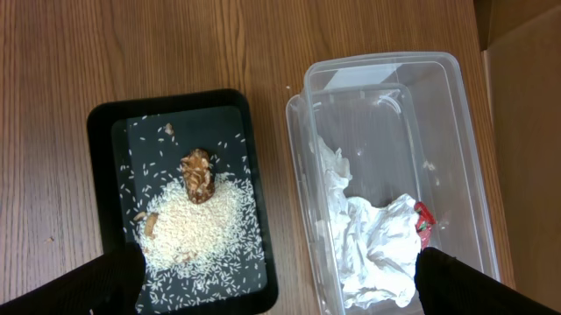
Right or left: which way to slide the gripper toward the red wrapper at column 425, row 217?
The red wrapper at column 425, row 217 is positioned to the gripper's right.
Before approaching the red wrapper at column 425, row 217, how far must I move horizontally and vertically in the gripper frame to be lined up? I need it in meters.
The sideways and vertical offset from the gripper's axis to the red wrapper at column 425, row 217 is 0.183 m to the right and 0.154 m down.
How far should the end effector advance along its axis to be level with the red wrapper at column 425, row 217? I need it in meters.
Along the tool axis, the red wrapper at column 425, row 217 sits beyond the tool tip by 0.221 m.
